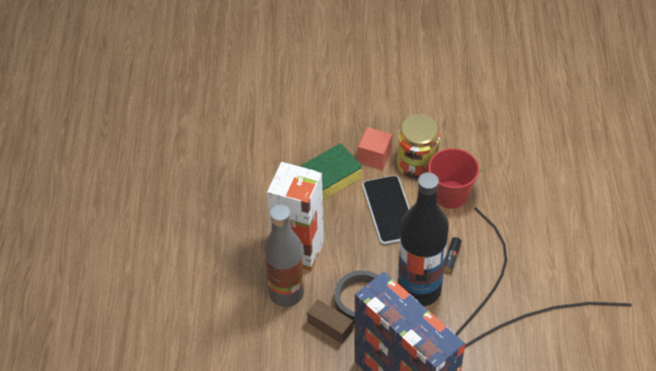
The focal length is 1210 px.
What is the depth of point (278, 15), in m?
2.472
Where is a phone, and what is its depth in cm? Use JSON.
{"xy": [386, 206], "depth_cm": 216.3}
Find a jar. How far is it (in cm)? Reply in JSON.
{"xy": [417, 144], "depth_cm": 213.0}
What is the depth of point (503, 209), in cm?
216.5
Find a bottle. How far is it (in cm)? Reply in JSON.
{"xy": [423, 244], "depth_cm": 189.9}
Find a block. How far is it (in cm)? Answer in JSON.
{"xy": [374, 148], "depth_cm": 219.1}
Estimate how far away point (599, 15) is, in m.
2.458
